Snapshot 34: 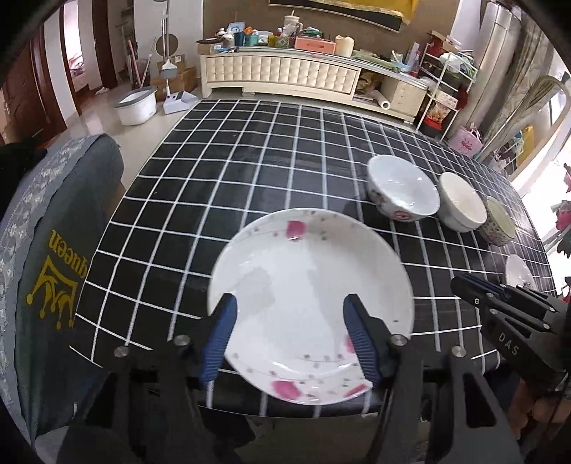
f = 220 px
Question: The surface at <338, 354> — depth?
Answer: about 182mm

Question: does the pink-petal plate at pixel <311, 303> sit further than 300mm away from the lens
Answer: no

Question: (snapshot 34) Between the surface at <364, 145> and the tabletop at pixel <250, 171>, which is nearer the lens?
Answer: the tabletop at pixel <250, 171>

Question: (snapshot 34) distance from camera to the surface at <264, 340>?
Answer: about 180mm

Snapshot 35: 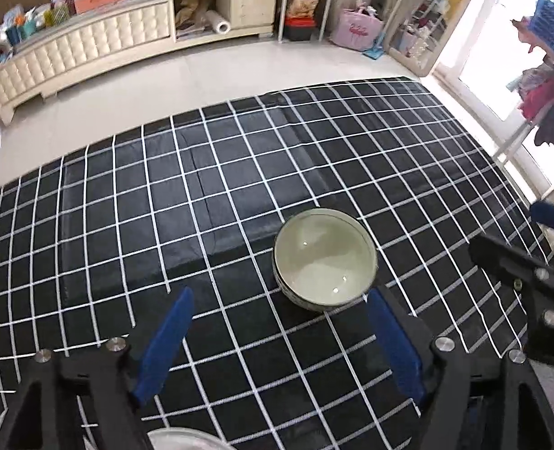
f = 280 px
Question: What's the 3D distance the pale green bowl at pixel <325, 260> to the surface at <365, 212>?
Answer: about 96mm

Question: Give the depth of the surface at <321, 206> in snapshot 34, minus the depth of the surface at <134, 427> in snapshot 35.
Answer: 243mm

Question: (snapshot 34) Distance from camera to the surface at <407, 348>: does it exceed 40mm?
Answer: yes

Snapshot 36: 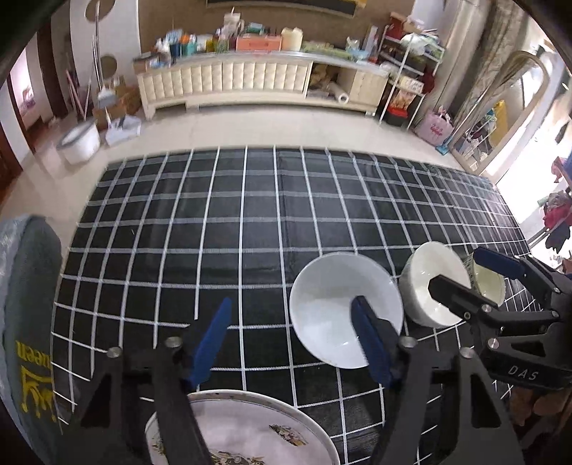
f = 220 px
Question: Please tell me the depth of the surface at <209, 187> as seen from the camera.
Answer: about 314mm

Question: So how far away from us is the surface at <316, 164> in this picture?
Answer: about 370mm

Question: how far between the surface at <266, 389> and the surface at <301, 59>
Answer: about 1530mm

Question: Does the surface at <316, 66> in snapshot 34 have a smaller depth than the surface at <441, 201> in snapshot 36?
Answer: no

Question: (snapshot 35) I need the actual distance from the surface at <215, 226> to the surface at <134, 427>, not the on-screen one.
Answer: about 287mm

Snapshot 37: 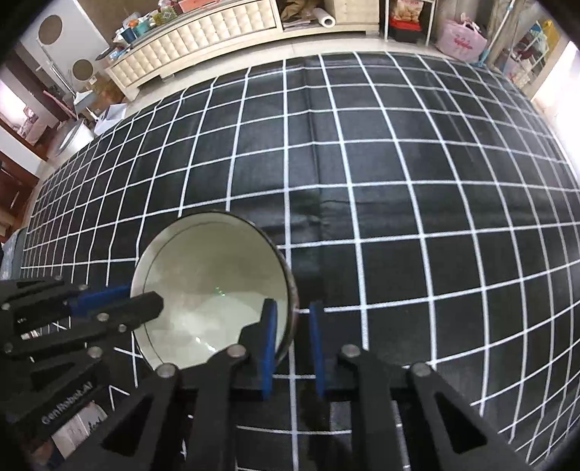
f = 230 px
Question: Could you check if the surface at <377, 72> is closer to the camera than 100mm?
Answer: no

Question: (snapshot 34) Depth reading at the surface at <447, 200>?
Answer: about 263mm

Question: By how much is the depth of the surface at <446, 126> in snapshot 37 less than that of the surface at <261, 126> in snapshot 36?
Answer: 978mm

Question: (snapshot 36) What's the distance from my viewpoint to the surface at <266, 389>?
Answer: about 188mm

